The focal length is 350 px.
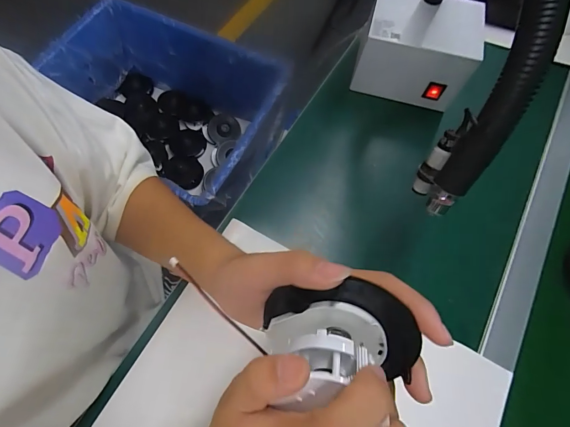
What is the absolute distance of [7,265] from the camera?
204 millimetres

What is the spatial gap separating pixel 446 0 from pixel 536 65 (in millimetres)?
341

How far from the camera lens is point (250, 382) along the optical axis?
0.596 ft

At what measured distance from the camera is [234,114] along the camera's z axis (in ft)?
3.32

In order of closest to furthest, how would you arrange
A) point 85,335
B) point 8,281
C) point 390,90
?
point 8,281 < point 85,335 < point 390,90

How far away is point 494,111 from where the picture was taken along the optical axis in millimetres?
299

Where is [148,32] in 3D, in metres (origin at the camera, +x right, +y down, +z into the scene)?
(-0.363, -0.479, 0.885)

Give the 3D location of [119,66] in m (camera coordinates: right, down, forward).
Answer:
(-0.495, -0.439, 0.990)

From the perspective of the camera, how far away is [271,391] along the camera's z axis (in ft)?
0.58

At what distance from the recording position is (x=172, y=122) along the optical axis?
3.225ft

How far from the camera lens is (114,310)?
13.59 inches

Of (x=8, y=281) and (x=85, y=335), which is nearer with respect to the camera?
(x=8, y=281)

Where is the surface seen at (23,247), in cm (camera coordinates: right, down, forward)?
(-17.4, 2.3, 21.3)

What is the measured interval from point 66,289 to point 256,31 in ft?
6.05

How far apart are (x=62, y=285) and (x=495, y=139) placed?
0.37m

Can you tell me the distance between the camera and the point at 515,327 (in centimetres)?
45.8

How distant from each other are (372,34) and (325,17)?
131.3cm

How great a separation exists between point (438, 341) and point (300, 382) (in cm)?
8.5

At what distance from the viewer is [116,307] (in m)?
0.35

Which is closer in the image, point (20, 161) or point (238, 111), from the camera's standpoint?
point (20, 161)

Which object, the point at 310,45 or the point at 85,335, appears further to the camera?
the point at 310,45

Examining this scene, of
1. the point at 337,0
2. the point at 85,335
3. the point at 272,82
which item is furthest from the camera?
the point at 337,0

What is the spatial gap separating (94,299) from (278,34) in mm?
1797
